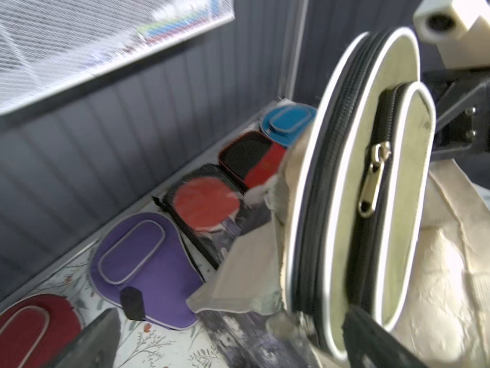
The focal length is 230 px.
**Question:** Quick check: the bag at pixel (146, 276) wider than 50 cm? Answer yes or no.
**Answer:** No

